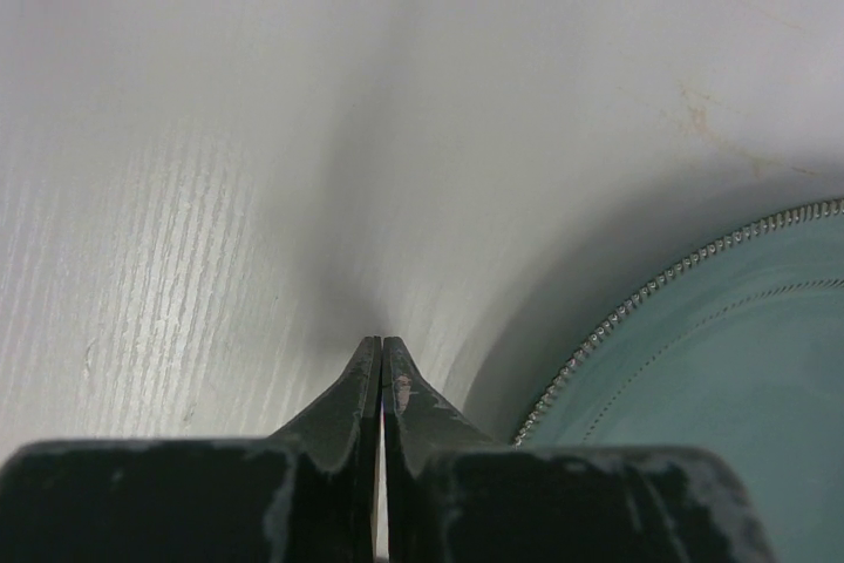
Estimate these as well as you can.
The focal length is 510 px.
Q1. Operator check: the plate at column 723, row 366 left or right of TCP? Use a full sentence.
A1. The side of the gripper that the plate at column 723, row 366 is on is the right.

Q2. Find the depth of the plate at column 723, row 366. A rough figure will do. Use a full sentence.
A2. Looking through the camera, the plate at column 723, row 366 is about 7 inches away.

